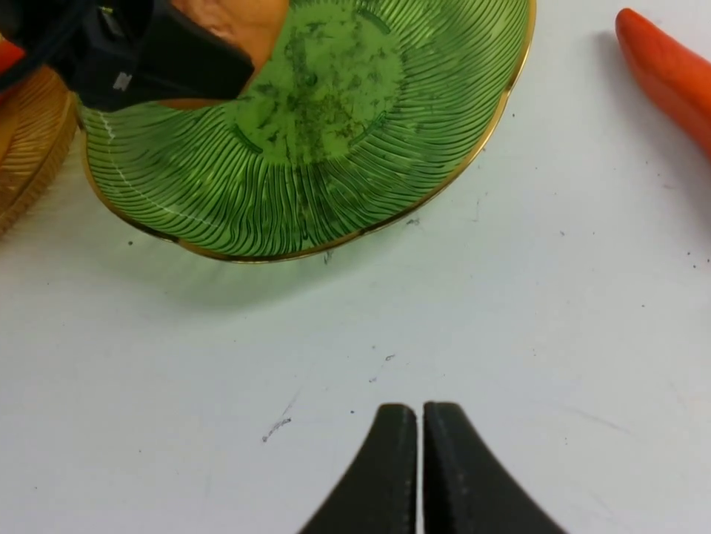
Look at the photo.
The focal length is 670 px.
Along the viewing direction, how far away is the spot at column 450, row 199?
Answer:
0.338 metres.
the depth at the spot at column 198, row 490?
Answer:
0.323 metres.
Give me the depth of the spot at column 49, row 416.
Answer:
0.361 metres.
